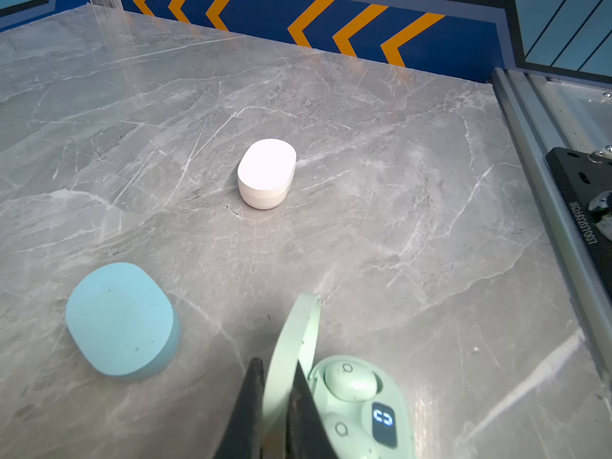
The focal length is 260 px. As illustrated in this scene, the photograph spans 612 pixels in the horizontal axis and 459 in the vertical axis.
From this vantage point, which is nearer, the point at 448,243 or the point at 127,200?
the point at 127,200

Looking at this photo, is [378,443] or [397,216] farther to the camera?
[397,216]

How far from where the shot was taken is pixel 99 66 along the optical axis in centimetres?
29.9

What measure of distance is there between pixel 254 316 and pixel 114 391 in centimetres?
7.7

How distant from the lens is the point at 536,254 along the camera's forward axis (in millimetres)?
216

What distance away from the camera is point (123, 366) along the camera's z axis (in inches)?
4.14

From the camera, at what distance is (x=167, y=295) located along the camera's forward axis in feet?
0.490

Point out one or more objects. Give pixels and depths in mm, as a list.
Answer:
- raised lid (294, 337): 89 mm

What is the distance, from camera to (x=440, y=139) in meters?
0.294

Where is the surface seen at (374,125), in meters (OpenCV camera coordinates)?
(0.073, -0.107, 0.293)

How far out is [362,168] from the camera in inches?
9.74

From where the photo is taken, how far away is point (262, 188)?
179 mm

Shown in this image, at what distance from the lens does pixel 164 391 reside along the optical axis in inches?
4.83

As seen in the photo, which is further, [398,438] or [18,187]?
[18,187]

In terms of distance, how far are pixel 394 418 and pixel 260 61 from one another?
0.400m

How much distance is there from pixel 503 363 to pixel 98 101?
40.7 centimetres

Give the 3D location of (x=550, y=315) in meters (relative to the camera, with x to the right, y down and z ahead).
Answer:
(0.154, 0.051, 0.187)

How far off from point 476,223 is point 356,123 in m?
0.149
